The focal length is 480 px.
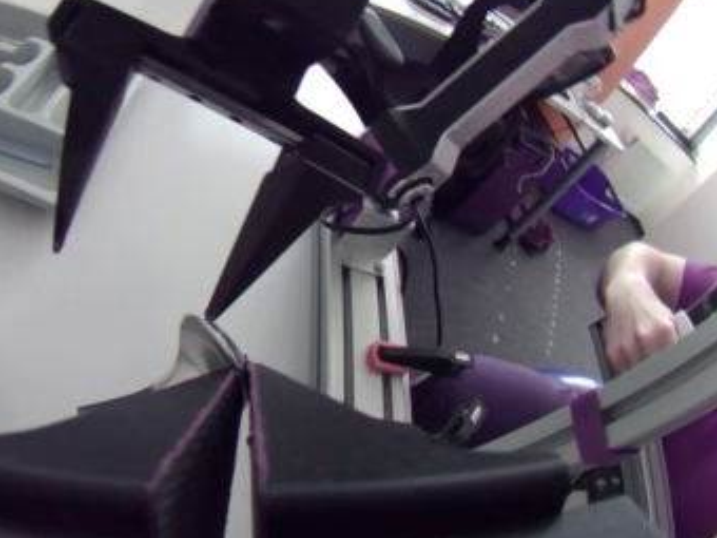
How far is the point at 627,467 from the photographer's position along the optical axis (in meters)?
0.537

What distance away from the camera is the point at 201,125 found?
0.547 m

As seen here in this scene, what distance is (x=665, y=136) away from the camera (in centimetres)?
271.1

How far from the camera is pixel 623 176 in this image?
3.003 m

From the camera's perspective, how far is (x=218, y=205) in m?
0.491

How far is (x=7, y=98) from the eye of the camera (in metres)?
0.363

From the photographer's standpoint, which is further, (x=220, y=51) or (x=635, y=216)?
(x=635, y=216)

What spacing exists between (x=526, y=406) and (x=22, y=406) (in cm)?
74.2

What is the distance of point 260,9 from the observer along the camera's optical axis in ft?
0.452

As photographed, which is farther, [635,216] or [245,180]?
[635,216]

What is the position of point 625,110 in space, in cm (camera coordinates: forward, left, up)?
(259.0, -174.4, 95.0)

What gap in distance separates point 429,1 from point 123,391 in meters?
1.492

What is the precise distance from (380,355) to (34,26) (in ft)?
1.910

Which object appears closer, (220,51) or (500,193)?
(220,51)

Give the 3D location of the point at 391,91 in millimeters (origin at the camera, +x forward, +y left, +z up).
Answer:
(1099, -90, 423)

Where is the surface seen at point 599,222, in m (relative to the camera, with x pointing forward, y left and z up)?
(2.702, -1.517, 0.265)

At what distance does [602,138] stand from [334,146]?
1712mm

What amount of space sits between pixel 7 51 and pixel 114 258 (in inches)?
12.77

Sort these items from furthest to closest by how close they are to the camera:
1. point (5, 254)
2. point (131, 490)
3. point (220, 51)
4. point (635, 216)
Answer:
point (635, 216), point (5, 254), point (220, 51), point (131, 490)

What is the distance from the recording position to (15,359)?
0.297 meters

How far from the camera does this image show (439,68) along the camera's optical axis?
1011 mm

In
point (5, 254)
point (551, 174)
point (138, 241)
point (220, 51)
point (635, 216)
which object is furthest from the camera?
point (635, 216)

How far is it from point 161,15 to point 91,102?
64.7 centimetres
